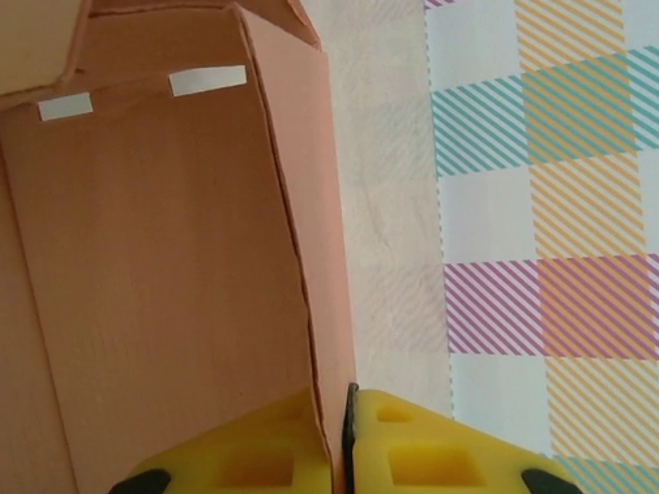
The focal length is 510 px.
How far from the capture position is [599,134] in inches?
17.18

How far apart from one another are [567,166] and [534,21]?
0.457 ft

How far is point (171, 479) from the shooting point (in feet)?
0.21

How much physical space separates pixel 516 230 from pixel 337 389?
0.44m

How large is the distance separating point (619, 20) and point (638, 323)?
0.853ft

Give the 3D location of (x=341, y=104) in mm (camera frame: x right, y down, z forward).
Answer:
(8, -92, 327)

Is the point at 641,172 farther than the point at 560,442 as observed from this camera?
No

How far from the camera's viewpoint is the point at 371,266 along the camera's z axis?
13.78 inches

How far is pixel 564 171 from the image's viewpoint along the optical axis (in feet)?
1.48

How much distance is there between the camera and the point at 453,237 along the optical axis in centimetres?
50.3

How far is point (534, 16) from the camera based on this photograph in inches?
18.13

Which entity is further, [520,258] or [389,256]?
[520,258]

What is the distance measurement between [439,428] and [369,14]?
0.36 m

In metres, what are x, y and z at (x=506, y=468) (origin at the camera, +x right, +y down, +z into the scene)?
(0.022, 0.027, 0.063)

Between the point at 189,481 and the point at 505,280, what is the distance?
45.3 cm

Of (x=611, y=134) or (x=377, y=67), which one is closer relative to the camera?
(x=377, y=67)

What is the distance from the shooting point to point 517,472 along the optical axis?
2.46 inches

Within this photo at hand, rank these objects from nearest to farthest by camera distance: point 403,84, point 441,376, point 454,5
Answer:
1. point 403,84
2. point 441,376
3. point 454,5

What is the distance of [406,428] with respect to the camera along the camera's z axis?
0.07m

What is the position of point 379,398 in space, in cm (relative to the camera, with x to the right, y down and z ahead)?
(0.8, 2.5, 8.5)

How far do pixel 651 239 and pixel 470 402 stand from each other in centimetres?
21.8

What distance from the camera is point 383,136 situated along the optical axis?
379mm

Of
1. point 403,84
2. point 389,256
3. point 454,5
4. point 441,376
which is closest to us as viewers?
point 389,256
